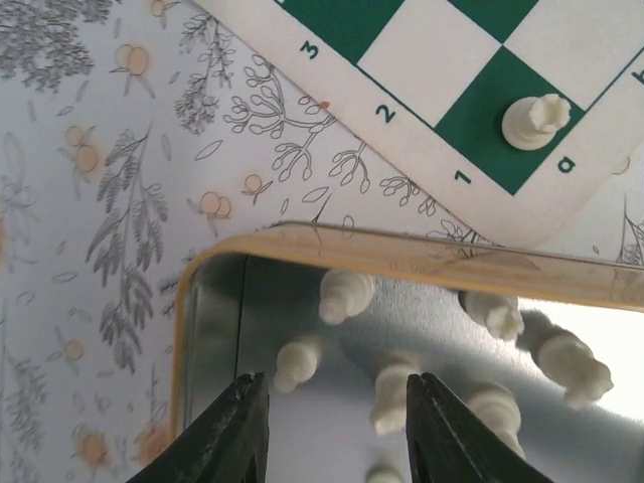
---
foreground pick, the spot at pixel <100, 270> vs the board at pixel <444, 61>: board at pixel <444, 61>
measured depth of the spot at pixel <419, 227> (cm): 17
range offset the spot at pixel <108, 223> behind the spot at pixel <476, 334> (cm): 3
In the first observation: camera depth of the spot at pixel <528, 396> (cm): 16
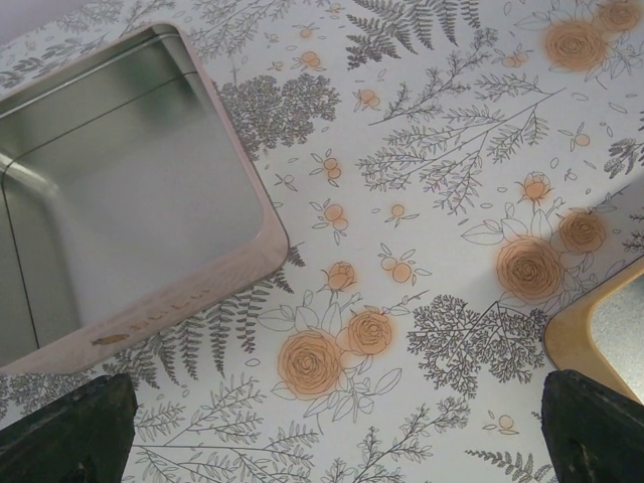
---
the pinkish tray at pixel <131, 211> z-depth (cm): 33
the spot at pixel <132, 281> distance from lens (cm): 31
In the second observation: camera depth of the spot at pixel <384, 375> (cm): 26
